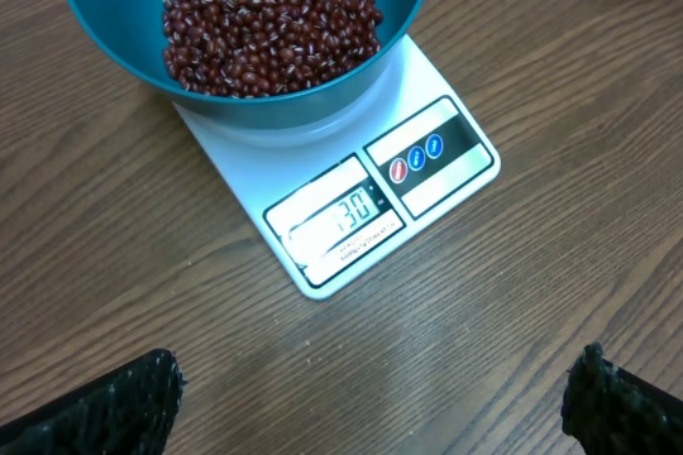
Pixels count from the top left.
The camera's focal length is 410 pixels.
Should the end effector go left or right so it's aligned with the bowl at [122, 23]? Confirmed: left.
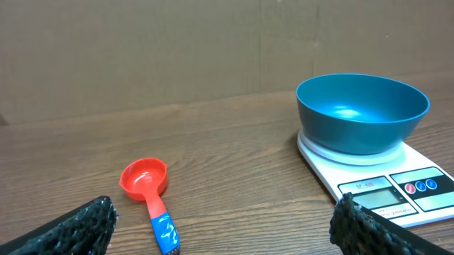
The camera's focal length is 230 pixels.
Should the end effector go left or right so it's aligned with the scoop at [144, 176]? Confirmed: left.
